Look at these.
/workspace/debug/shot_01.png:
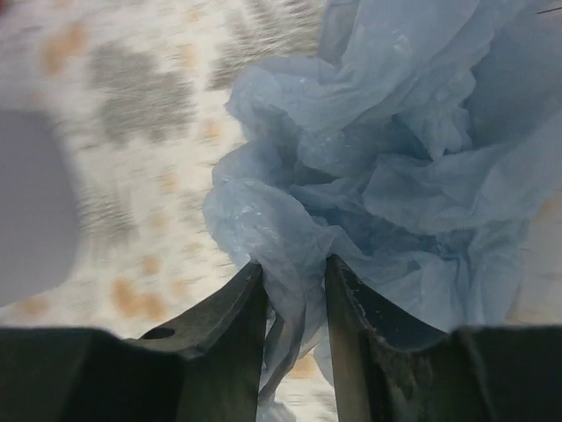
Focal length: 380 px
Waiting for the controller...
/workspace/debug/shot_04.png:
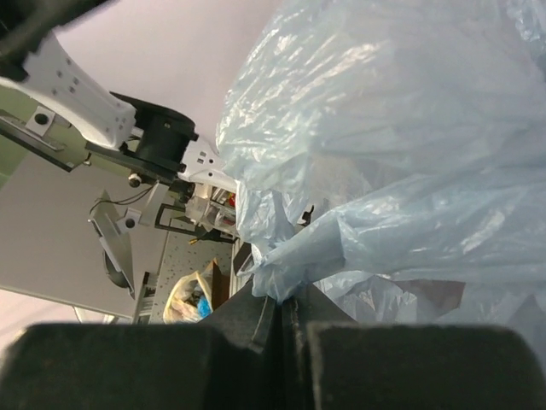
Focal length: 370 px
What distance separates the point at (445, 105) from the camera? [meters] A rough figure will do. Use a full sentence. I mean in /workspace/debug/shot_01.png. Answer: The distance between the camera and the point at (445, 105) comes out to 0.15 metres.
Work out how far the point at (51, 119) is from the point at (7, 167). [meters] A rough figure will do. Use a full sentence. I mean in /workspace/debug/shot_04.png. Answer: The actual distance between the point at (51, 119) and the point at (7, 167) is close to 2.55 metres.
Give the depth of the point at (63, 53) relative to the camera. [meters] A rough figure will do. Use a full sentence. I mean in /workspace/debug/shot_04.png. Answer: The point at (63, 53) is at a depth of 0.37 metres.
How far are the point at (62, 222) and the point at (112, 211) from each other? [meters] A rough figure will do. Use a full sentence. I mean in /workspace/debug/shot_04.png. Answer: The point at (112, 211) lies at a distance from the point at (62, 222) of about 1.56 metres.
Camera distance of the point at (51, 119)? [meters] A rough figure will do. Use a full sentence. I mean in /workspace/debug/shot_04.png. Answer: The distance between the lens and the point at (51, 119) is 0.77 metres.
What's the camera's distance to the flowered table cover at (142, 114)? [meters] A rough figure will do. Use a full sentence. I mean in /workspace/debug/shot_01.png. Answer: From where the picture was taken, the flowered table cover at (142, 114) is about 0.31 metres away.
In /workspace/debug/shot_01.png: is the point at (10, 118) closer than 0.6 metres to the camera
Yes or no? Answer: Yes
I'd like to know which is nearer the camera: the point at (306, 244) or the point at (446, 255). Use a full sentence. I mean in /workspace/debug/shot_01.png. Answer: In the comparison between the point at (306, 244) and the point at (446, 255), the closer to the camera is the point at (306, 244).
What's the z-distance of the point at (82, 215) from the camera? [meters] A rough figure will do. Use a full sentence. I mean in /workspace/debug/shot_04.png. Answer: The distance from the camera to the point at (82, 215) is 2.29 metres.
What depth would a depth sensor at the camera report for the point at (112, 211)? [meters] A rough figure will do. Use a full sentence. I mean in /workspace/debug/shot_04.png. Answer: In camera coordinates, the point at (112, 211) has a depth of 0.91 metres.
